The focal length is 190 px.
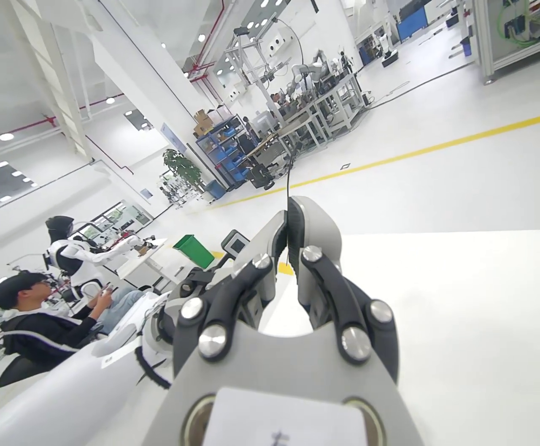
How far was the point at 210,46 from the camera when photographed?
19.300 ft

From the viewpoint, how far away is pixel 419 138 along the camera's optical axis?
207.3 cm

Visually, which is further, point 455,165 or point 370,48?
point 370,48

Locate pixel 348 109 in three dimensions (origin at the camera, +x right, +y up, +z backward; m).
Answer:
(1.214, 1.933, -3.641)

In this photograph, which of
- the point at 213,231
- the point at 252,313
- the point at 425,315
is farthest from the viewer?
the point at 213,231

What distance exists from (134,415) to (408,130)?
147.49 inches

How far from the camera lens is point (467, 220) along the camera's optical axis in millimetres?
1135

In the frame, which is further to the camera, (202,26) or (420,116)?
(202,26)

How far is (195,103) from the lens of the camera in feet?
15.32

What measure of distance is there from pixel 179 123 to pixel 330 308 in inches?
215.58

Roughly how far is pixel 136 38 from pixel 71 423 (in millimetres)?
6171

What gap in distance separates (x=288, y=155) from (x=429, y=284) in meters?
4.10

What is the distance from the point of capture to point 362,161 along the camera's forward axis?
7.919 ft

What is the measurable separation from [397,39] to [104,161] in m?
9.49

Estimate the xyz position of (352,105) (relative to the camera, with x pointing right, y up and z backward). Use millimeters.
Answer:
(1406, 2168, -3950)

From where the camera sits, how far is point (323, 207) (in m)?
2.11

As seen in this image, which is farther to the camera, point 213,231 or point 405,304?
point 213,231

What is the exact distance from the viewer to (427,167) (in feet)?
5.56

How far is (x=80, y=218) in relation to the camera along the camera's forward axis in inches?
215.67

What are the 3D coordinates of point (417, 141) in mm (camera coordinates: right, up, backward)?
(1443, 743, -2071)

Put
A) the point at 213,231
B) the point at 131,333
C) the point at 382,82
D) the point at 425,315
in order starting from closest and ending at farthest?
the point at 131,333, the point at 425,315, the point at 213,231, the point at 382,82

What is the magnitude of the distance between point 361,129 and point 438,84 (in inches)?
50.17

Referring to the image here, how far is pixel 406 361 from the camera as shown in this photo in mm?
290
